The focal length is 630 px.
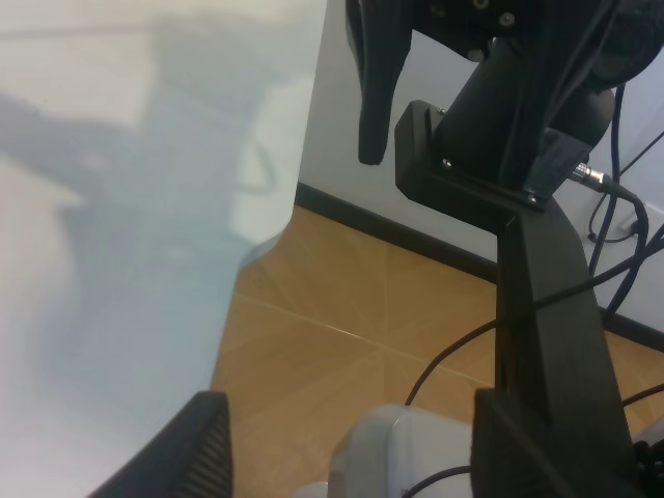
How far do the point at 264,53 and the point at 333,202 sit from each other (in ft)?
3.935

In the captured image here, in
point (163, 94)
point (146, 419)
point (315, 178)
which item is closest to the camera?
point (146, 419)

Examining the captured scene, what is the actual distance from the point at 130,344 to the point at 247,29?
299 mm

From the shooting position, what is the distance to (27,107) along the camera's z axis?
35.1cm

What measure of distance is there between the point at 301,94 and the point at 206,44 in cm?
7.7

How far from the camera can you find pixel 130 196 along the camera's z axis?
0.347 metres

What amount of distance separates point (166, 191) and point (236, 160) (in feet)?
0.194

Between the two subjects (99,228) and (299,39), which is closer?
(99,228)

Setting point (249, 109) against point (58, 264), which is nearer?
point (58, 264)

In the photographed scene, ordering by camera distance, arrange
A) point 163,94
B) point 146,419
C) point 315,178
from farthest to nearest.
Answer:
point 315,178 → point 163,94 → point 146,419

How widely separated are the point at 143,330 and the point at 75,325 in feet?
0.099

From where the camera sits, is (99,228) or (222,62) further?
(222,62)

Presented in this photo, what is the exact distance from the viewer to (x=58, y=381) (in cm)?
27.0

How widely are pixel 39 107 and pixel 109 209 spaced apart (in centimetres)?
7.6

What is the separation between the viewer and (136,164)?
1.190ft

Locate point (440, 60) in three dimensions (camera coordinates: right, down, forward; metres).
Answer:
(0.227, -0.384, 1.310)

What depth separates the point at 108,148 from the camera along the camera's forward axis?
360mm

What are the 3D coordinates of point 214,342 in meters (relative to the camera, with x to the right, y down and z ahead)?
(-0.058, 0.048, 0.316)

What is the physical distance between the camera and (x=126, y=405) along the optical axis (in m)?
0.278

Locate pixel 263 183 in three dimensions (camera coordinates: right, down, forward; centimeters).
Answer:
(-4.3, -4.0, 40.2)

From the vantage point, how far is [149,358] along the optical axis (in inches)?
11.61

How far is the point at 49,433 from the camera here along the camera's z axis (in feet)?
0.842

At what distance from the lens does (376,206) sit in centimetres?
171.2
